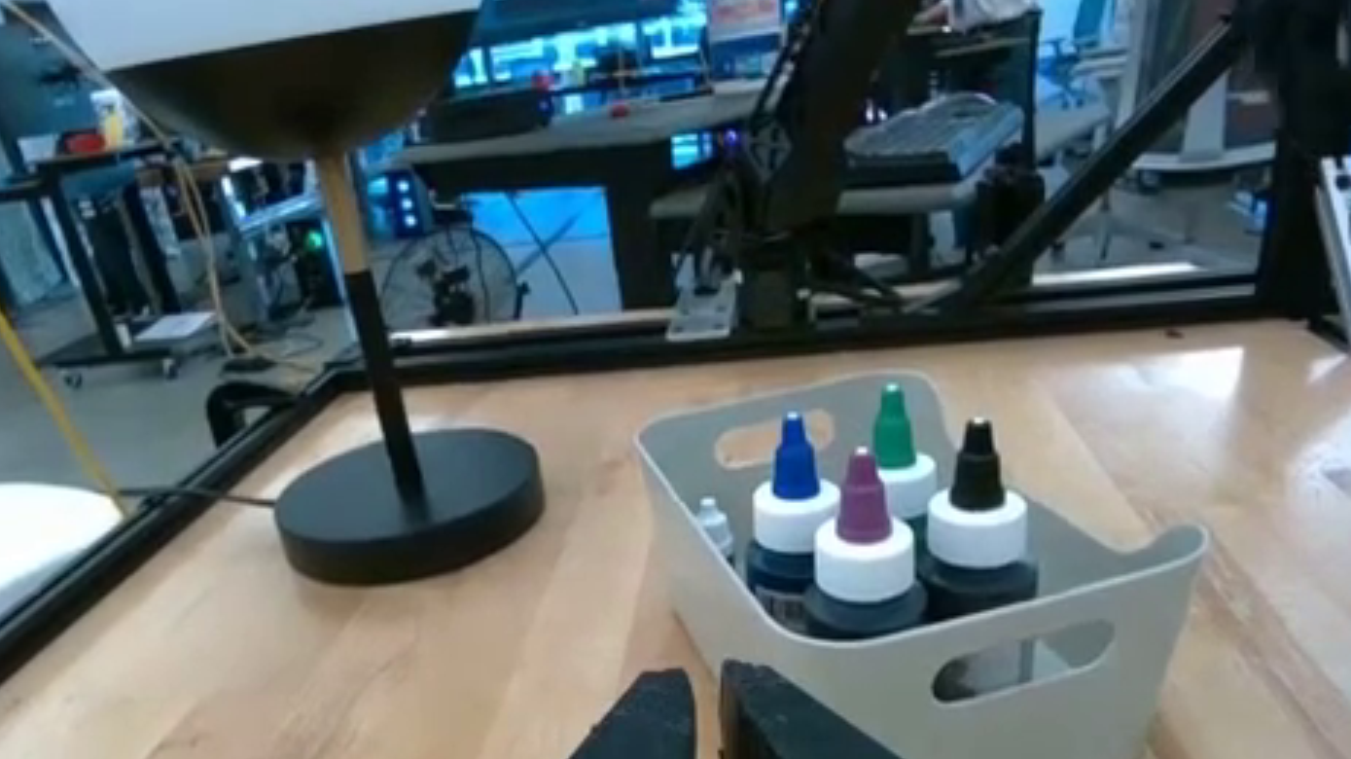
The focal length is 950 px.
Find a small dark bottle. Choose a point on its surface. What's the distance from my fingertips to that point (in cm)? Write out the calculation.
Where the fingertips would meet: pixel (696, 690), depth: about 11.0 cm
Small dark bottle: pixel (865, 599), depth: about 26.0 cm
Forward = object depth - fingertip depth = 26.0 - 11.0 = 15.0 cm
Right of the fingertips: about 6.0 cm
Down from the fingertips: about 0.1 cm
Total distance = sqrt(forward^2 + right^2 + down^2) = sqrt(15.0^2 + 6.0^2 + 0.1^2) = 16.2 cm
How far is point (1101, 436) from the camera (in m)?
0.537
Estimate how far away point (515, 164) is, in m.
1.234
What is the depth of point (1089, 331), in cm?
70.0
